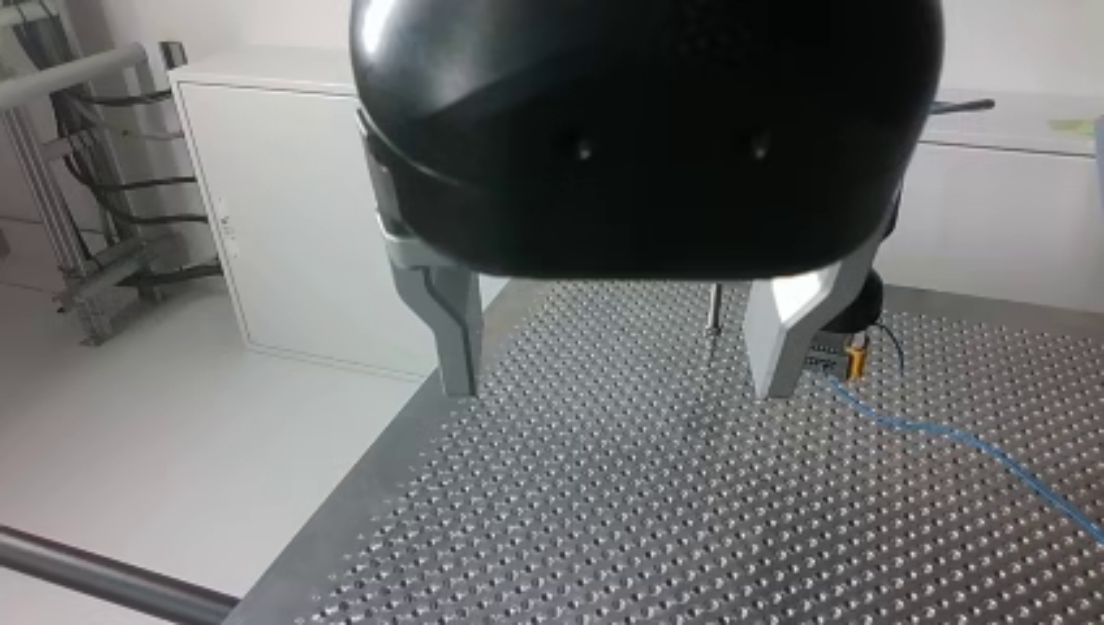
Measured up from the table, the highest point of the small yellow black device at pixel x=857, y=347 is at 5.1 inches.
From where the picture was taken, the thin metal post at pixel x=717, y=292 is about 32.7 inches away.
